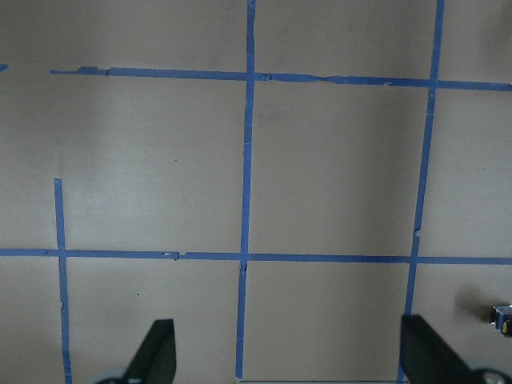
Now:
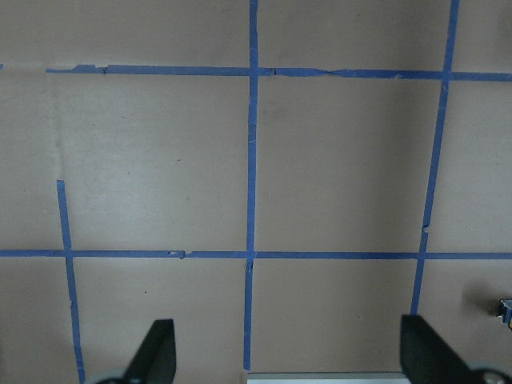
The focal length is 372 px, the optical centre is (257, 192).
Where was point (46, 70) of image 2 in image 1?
[50, 71]
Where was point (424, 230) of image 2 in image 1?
[415, 233]
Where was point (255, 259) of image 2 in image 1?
[249, 261]
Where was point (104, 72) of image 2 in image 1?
[106, 74]
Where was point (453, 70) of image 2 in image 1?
[439, 78]
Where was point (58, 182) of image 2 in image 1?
[55, 180]
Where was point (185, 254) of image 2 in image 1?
[179, 255]
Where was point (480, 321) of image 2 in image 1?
[473, 327]
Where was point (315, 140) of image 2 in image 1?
[309, 143]
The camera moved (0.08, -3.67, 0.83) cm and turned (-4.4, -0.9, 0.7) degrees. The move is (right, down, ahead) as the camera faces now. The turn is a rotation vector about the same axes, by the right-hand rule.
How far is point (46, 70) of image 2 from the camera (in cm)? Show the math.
In image 1: (50, 71)
Lens distortion: small
Corrected for the turn = (50, 71) rotated by (4.4, 0.9, -0.7) degrees = (50, 42)
Disparity in y = 42 - 70 = -28 px
Pixels from centre = 42 - 192 = -150 px
Depth = (focal length * move down - pixels from centre * move ahead) / disparity = (372 * (-3.67) - (-150) * 0.83) / (-28) = (-1365.24 - (-124.5)) / (-28) = -1240.74 / (-28) = 44.3 cm
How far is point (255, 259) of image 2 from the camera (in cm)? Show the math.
In image 1: (249, 261)
Lens distortion: small
Corrected for the turn = (249, 261) rotated by (4.4, 0.9, -0.7) degrees = (256, 232)
Disparity in y = 232 - 259 = -27 px
Pixels from centre = 232 - 192 = 40 px
Depth = (focal length * move down - pixels from centre * move ahead) / disparity = (372 * (-3.67) - 40 * 0.83) / (-27) = (-1365.24 - 33.2) / (-27) = -1398.44 / (-27) = 51.8 cm
